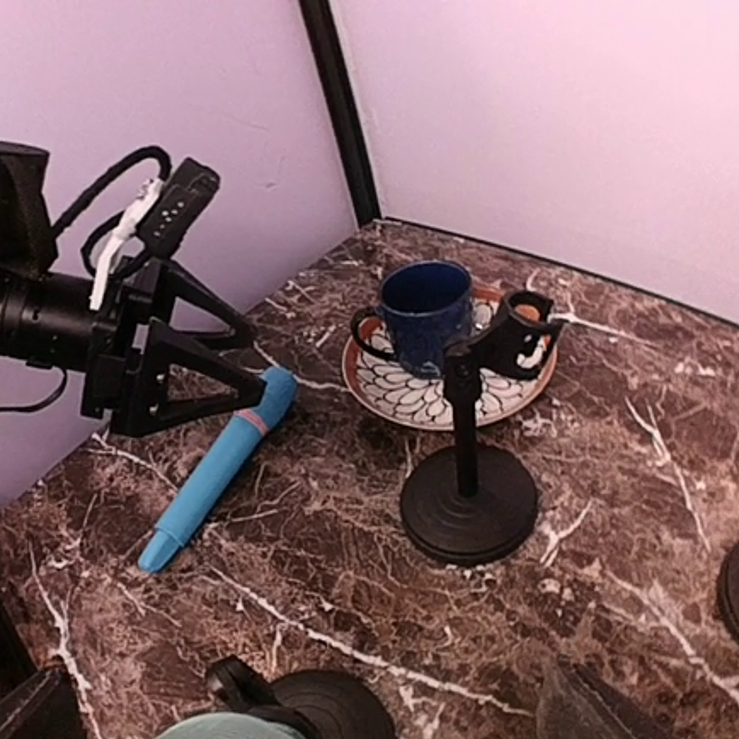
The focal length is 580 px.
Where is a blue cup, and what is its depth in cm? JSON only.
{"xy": [421, 331], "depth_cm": 50.8}
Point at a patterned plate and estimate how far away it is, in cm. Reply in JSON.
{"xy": [402, 399], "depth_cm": 54.7}
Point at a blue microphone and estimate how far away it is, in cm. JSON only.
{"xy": [206, 477], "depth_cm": 51.3}
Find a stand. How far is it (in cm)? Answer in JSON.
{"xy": [470, 494], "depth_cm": 43.7}
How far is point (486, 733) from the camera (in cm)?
32.8
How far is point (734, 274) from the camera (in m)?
0.499
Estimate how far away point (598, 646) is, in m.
0.346
